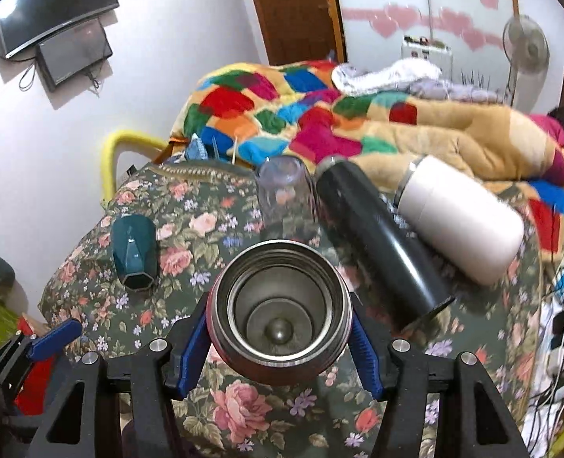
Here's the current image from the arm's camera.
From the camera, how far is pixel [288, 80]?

I'd say 825 mm.

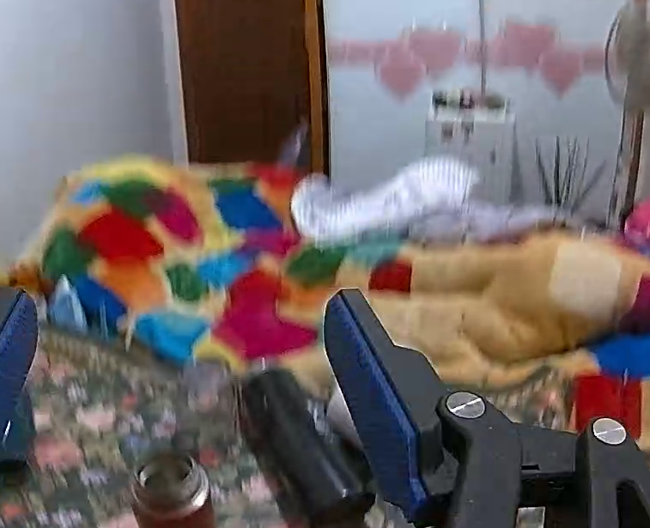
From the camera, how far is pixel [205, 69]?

I'd say 2952 mm.

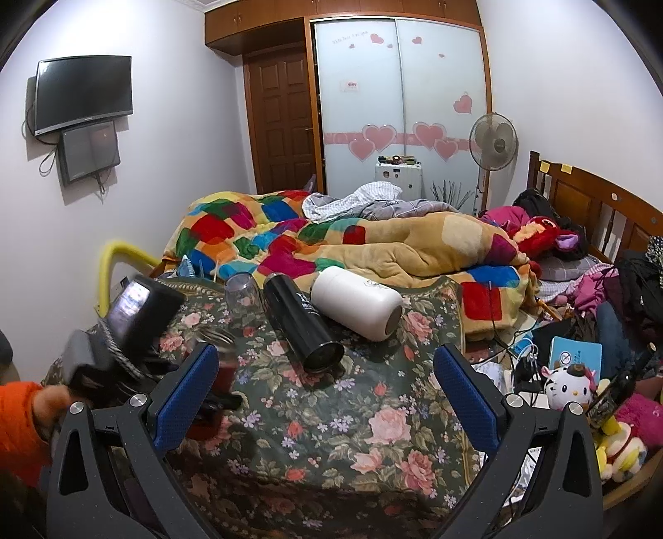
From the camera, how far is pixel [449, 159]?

I'd say 1873 mm.

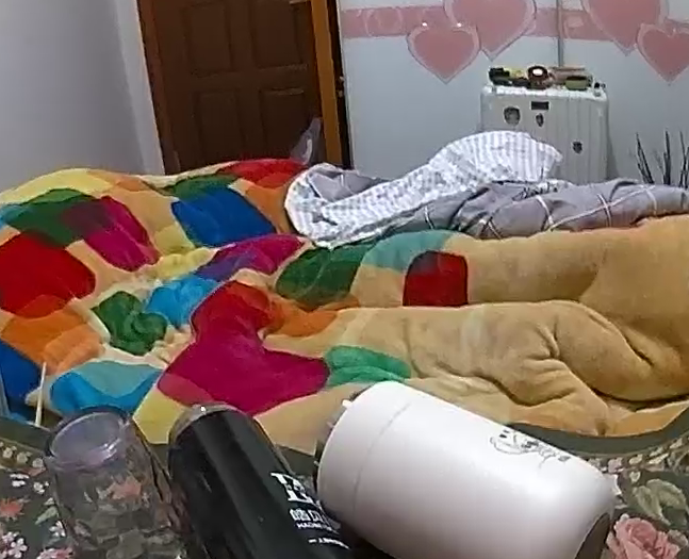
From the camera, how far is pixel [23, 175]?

I'd say 2112 mm.

